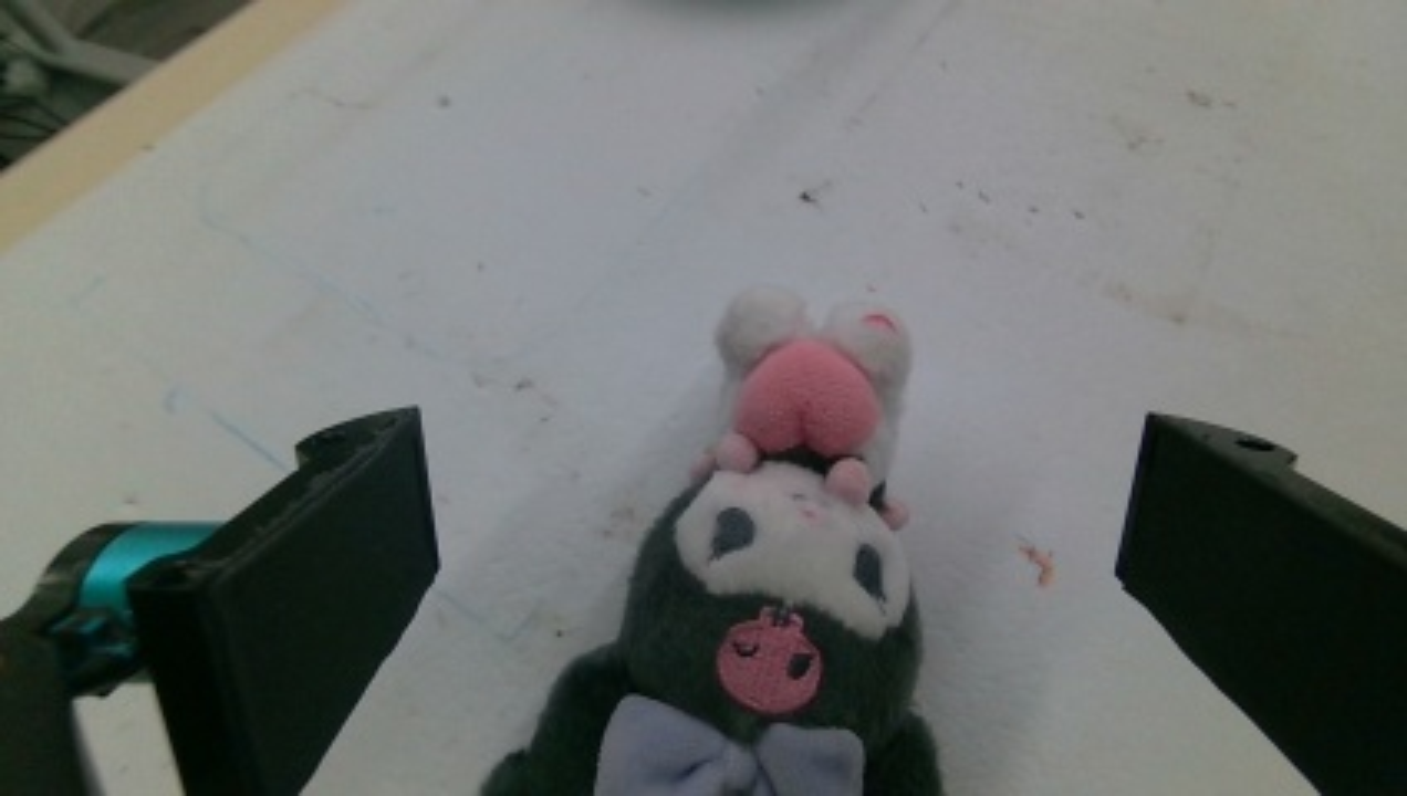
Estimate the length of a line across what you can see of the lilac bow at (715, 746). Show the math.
True size ≈ 4.7 cm
Endpoints: (602, 746), (861, 746)
Apparent size = 861 - 602 = 259 px
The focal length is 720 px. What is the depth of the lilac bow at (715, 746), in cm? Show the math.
Distance = focal length · true size / apparent size = 720 · 4.7 / 259 = 13.1 cm
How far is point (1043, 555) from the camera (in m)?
0.18
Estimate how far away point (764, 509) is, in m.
0.14
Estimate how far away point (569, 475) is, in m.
0.21
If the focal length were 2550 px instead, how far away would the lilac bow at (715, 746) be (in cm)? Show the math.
Distance = focal length · true size / apparent size = 2550 · 4.7 / 259 = 46.3 cm
